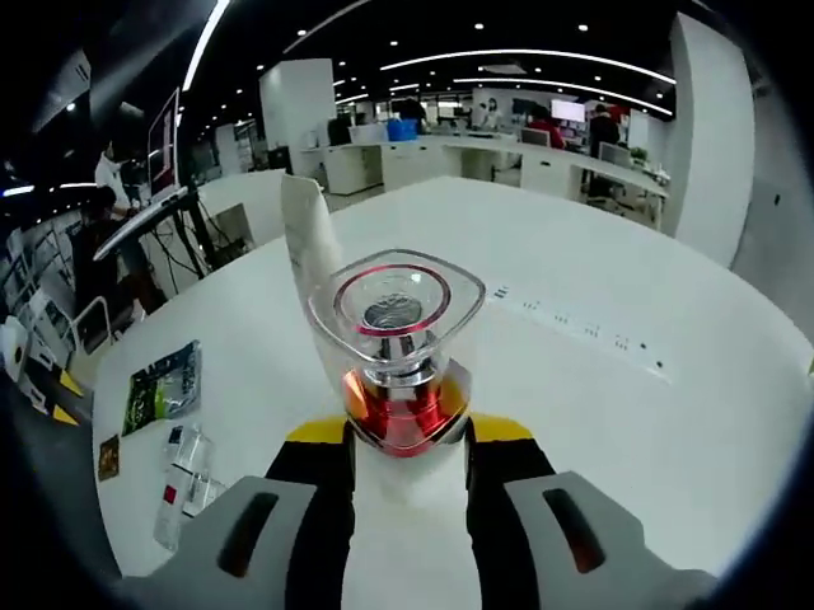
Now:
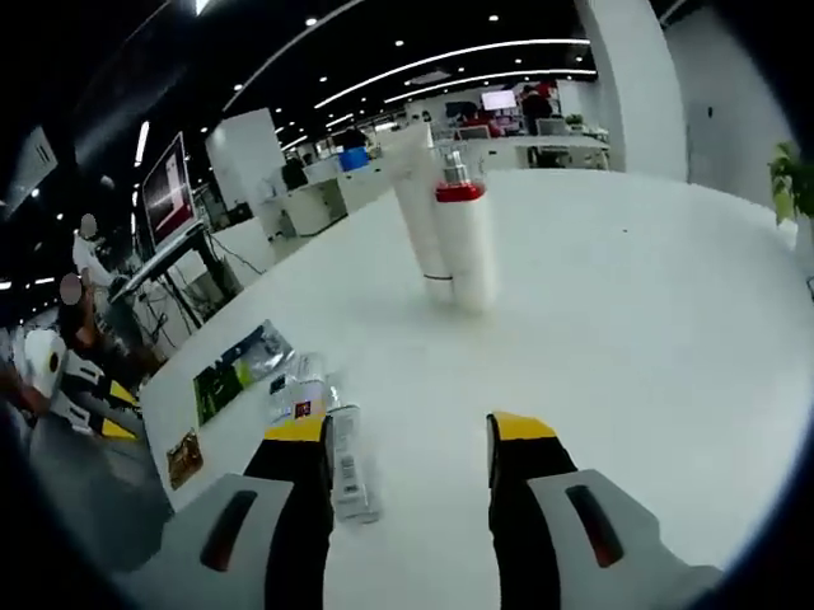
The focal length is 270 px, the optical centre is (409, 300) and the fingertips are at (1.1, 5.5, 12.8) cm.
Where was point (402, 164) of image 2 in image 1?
[292, 221]
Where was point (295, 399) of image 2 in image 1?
[169, 476]
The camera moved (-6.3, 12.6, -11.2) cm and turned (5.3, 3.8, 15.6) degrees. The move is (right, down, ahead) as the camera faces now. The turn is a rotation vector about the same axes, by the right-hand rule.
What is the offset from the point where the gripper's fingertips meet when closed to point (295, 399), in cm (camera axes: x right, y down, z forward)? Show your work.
In image 1: (169, 476)
Lens distortion: too large to triangulate
Depth: about 19.3 cm
Right of the camera: about -9.1 cm
Down from the camera: about 8.0 cm
From the fingertips = (right, down, depth) - fingertips = (-9.1, 8.0, 19.3) - (1.1, 5.5, 12.8) = (-10.2, 2.5, 6.5) cm
Would the fingertips close on that exact spot? no
